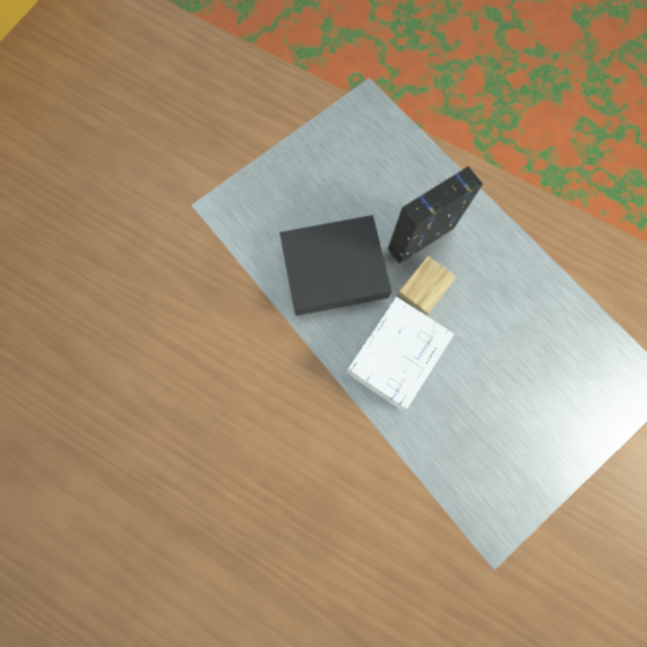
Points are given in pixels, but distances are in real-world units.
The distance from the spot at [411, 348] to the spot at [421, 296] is 84 millimetres.
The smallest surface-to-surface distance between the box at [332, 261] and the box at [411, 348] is 11 millimetres.
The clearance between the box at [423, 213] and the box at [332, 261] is 15 millimetres.
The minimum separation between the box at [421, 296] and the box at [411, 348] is 14 millimetres.
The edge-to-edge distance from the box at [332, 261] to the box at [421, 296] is 13 millimetres.
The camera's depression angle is 77 deg.
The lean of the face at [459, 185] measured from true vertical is 90 deg.
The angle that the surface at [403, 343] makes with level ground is 0 deg.
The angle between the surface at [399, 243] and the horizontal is 90 deg.
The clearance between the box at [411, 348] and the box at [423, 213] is 63 millimetres.
